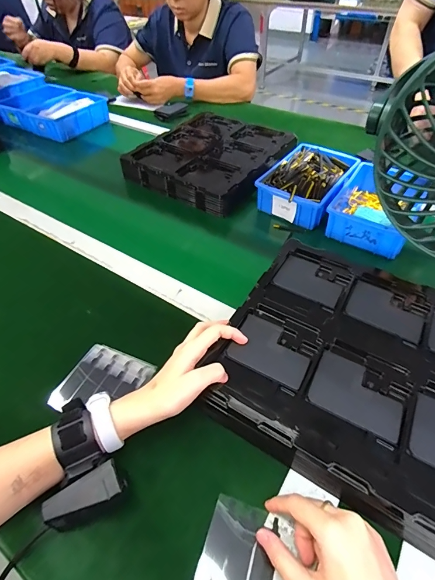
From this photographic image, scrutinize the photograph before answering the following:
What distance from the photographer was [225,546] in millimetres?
321

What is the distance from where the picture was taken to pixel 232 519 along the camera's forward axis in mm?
333

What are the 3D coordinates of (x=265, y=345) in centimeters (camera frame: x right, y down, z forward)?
(5.8, 6.4, 40.4)

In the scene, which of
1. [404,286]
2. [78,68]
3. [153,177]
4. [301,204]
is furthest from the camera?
[78,68]

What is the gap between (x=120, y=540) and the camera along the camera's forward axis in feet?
1.07

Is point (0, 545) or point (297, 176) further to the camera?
point (297, 176)

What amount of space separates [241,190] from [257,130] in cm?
26.4

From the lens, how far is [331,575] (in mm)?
263

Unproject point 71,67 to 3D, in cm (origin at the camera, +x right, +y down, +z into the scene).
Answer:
(-56.3, -85.8, 123.2)

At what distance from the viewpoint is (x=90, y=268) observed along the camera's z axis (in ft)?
1.76

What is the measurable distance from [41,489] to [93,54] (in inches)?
58.45

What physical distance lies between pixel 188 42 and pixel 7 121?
674 mm

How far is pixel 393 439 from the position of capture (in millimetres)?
330

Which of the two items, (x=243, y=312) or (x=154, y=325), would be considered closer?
(x=243, y=312)

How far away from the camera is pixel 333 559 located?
265 mm

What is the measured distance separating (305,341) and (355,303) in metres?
0.10

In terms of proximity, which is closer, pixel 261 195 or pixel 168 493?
pixel 168 493

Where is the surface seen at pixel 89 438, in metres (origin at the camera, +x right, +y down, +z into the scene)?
(-0.122, 0.140, 0.333)

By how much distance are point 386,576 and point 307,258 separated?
350mm

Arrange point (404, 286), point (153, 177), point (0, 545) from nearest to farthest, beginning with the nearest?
point (0, 545) → point (404, 286) → point (153, 177)

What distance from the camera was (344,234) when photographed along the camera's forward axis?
1.892 feet

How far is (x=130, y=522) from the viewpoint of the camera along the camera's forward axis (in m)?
0.34

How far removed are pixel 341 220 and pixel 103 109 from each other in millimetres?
752
